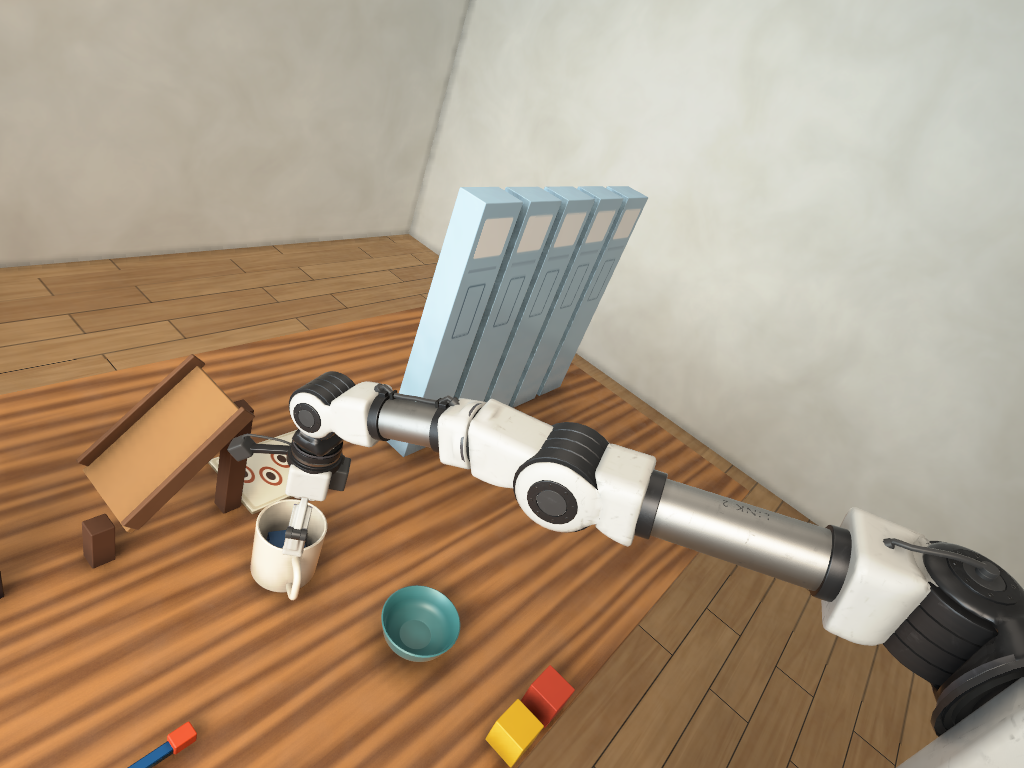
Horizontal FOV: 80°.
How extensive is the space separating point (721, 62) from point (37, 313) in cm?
292.5

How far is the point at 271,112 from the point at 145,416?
8.162 ft

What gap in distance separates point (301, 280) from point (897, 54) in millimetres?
2731

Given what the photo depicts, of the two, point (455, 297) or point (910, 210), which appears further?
point (910, 210)

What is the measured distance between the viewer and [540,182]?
336.5 cm

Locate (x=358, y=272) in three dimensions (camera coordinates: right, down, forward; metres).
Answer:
(-0.849, -0.616, 3.403)

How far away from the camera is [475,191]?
1.00m

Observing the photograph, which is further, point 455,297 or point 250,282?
point 250,282

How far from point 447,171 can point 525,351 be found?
8.809ft

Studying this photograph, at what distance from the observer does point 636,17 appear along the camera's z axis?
2.84m

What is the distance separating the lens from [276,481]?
3.552 ft

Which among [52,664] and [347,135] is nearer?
[52,664]

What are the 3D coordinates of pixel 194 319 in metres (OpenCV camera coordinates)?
(-1.328, -0.270, 2.576)

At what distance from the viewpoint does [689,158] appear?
284.7 cm

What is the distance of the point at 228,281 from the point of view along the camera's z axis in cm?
289.4

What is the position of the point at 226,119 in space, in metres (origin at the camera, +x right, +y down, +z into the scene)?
(-1.274, -1.181, 2.748)

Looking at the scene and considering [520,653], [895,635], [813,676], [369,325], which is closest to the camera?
[895,635]

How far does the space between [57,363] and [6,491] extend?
1484 mm

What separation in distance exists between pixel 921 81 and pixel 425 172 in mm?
2602

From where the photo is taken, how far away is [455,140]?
3650mm

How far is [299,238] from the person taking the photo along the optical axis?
343.1 cm

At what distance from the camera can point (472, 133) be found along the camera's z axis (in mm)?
3562

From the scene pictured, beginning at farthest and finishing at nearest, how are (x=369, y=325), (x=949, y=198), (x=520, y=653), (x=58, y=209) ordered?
(x=58, y=209)
(x=949, y=198)
(x=369, y=325)
(x=520, y=653)
